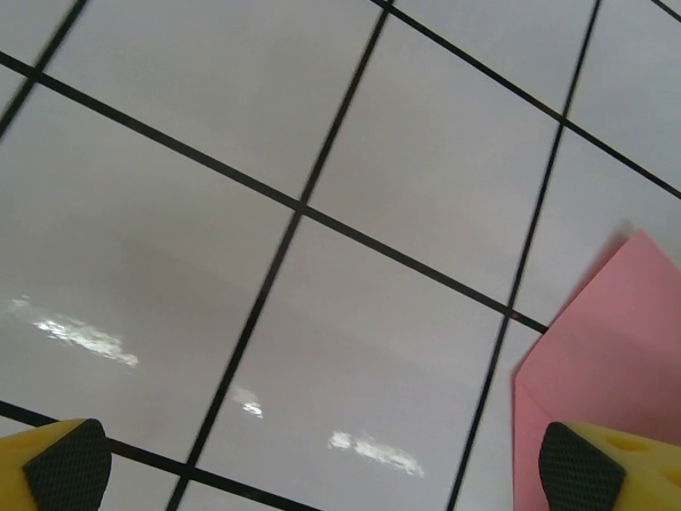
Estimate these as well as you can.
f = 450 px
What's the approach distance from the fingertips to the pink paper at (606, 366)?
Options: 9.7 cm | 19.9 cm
9.7 cm
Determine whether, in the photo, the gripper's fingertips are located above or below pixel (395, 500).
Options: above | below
above
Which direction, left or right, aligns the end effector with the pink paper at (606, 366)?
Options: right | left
right
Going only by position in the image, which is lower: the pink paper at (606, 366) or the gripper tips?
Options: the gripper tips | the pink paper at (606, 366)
the gripper tips
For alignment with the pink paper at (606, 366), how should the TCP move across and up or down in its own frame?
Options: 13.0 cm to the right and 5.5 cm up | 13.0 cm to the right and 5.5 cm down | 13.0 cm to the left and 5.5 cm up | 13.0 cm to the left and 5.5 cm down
13.0 cm to the right and 5.5 cm down
